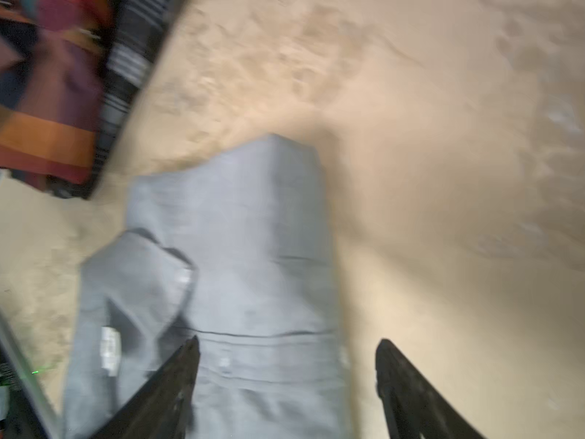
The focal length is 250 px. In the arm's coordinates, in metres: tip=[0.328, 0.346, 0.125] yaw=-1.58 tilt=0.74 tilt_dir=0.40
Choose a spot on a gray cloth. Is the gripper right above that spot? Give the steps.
Gray cloth: at (229, 247)
Going straight down, the gripper lands at: (316, 327)
Offset right in the image ≈ -0.059 m
Offset up in the image ≈ 0.044 m
Image right, in the arm's axes = (cos(yaw), sin(yaw)) = (cos(-1.58), sin(-1.58)) = (-0.009, -1.000)
Image up, in the arm's axes = (-sin(yaw), cos(yaw)) = (1.000, -0.009)
Move = offset right × image right + offset up × image up = -0.059 × (-0.009, -1.000) + 0.044 × (1.000, -0.009) = (0.045, 0.059) m
New position = tip + move = (0.328, 0.346) + (0.045, 0.059) = (0.373, 0.405) m
Length of the move = √(0.045² + 0.059²) = 0.074 m
Lined up (within 0.02 m)? 0.074 ≥ 0.02, so no
